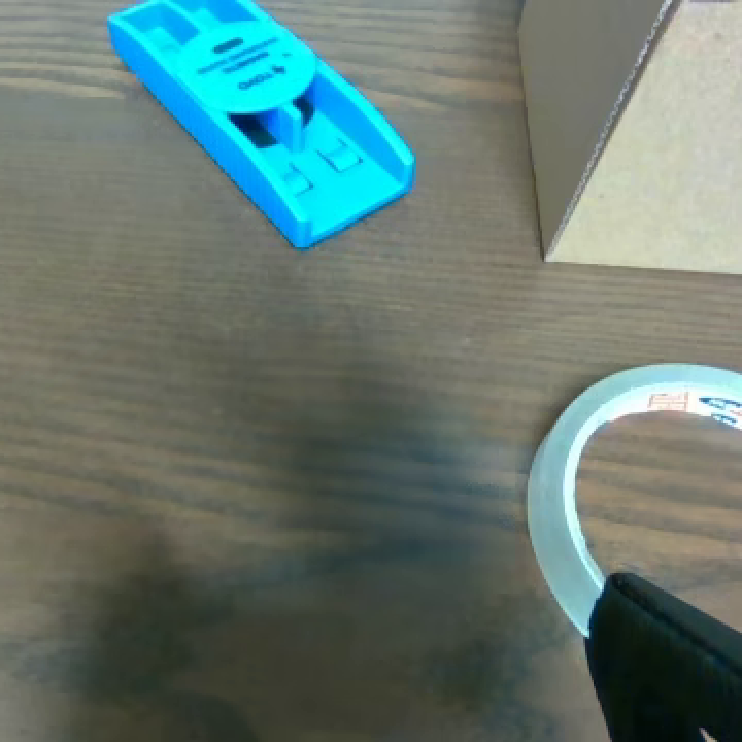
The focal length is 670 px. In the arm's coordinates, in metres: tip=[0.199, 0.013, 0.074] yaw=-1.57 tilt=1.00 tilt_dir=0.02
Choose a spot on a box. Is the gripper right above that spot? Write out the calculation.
Box: at (728, 114)
Going straight down, the gripper lands at: (276, 681)
Error right in the image ≈ 0.118 m
Error up in the image ≈ 0.129 m
Image right, in the arm's axes = (cos(yaw), sin(yaw)) = (cos(-1.57), sin(-1.57)) = (0.001, -1.000)
Image up, in the arm's axes = (-sin(yaw), cos(yaw)) = (1.000, 0.001)
Move = error right × image right + error up × image up = 0.118 × (0.001, -1.000) + 0.129 × (1.000, 0.001) = (0.129, -0.118) m
Target = tip + move = (0.199, 0.013) + (0.129, -0.118) = (0.328, -0.105) m
Length of the move = √(0.129² + (-0.118)²) = 0.175 m
Lined up (within 0.02 m)? 0.175 ≥ 0.02, so no
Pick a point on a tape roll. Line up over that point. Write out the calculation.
Tape roll: at (701, 390)
Going straight down, the gripper lands at: (276, 681)
Error right in the image ≈ 0.124 m
Error up in the image ≈ 0.078 m
Image right, in the arm's axes = (cos(yaw), sin(yaw)) = (cos(-1.57), sin(-1.57)) = (0.001, -1.000)
Image up, in the arm's axes = (-sin(yaw), cos(yaw)) = (1.000, 0.001)
Move = error right × image right + error up × image up = 0.124 × (0.001, -1.000) + 0.078 × (1.000, 0.001) = (0.078, -0.124) m
Target = tip + move = (0.199, 0.013) + (0.078, -0.124) = (0.277, -0.111) m
Length of the move = √(0.078² + (-0.124)²) = 0.146 m
Lined up before the move (within 0.02 m)? 0.146 ≥ 0.02, so no
